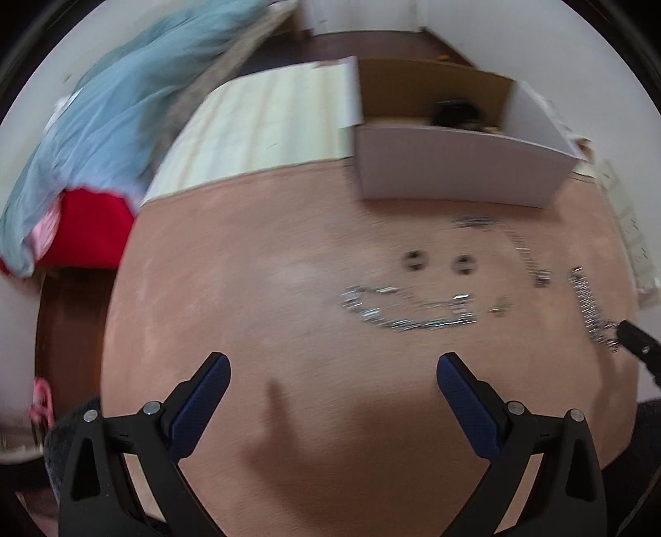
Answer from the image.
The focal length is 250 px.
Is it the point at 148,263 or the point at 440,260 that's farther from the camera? the point at 148,263
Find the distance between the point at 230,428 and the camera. 142mm
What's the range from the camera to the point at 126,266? 201mm
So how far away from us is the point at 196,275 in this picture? 185mm
